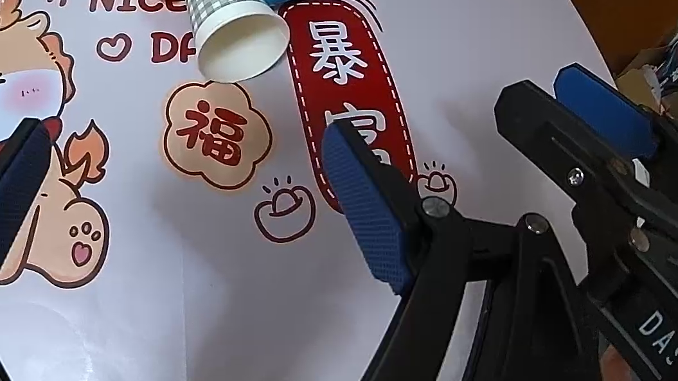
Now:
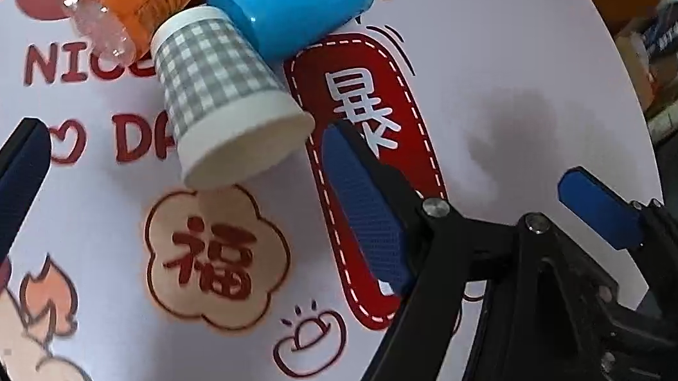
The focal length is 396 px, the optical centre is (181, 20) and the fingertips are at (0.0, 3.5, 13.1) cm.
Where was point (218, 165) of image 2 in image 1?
[219, 55]
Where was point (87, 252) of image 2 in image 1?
[122, 119]
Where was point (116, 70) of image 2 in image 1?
[157, 5]
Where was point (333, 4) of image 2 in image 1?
out of view
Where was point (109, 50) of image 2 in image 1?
out of view
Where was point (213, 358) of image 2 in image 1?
[208, 212]
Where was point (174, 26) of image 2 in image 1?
out of view
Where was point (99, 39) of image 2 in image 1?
out of view
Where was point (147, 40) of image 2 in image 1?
out of view
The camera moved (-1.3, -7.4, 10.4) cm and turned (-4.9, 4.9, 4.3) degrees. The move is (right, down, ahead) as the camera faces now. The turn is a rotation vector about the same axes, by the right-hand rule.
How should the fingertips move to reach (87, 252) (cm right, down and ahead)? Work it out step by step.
In image 1: (122, 119)
Lens distortion: too large to triangulate
Depth ≈ 18.8 cm
Right of the camera ≈ -5.2 cm
Down from the camera ≈ 12.9 cm
Offset = (right, down, depth) - fingertips = (-5.2, 12.9, 18.8) - (0.0, 3.5, 13.1) = (-5.2, 9.4, 5.7) cm
Between the fingers? no
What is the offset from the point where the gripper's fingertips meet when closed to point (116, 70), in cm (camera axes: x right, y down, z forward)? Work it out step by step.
In image 1: (157, 5)
Lens distortion: small
With the camera's turn undone = (157, 5) rotated by (4.9, -4.9, -4.3) degrees = (120, -26)
Parallax in y = -26 - 70 = -96 px
Pixels from centre = -26 - 20 = -46 px
Depth = (focal length × move down - pixels from centre × move ahead) / parallax = (396 × (-7.4) - (-46) × 10.4) / (-96) = (-2930.4 - (-478.4)) / (-96) = -2452 / (-96) = 25.5 cm
Right of the camera = (x - centre x) × depth / focal length = (116 - 181) × 25.5 / 396 = -4.2 cm
Down from the camera = (y - centre y) × depth / focal length = (70 - 20) × 25.5 / 396 = 3.2 cm
Offset = (right, down, depth) - fingertips = (-4.2, 3.2, 25.5) - (0.0, 3.5, 13.1) = (-4.2, -0.3, 12.4) cm
Between the fingers? no
